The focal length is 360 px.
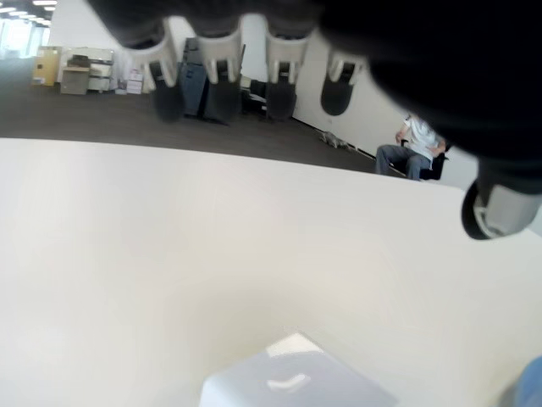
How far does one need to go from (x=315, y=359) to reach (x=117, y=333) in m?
0.10

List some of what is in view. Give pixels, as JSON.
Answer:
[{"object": "charger", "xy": [296, 382]}]

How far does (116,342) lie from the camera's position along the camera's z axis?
0.510 feet

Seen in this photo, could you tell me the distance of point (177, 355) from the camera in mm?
162

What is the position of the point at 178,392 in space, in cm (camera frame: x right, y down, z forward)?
(-4.1, 8.5, 13.9)

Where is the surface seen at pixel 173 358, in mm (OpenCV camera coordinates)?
(-48, 76, 159)

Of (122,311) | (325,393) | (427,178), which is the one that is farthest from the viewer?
(427,178)

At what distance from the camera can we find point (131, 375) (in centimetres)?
14.0

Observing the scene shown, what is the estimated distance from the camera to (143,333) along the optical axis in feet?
0.55

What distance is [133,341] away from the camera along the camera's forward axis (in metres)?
0.16

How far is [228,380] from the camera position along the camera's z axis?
0.394ft

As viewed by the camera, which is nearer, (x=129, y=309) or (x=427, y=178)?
(x=129, y=309)

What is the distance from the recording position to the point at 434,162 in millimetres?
3085

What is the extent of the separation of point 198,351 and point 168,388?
0.03 m

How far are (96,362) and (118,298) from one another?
55mm

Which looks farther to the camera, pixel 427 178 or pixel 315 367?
pixel 427 178

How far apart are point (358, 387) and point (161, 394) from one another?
0.09 metres

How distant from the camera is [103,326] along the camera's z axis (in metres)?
0.16
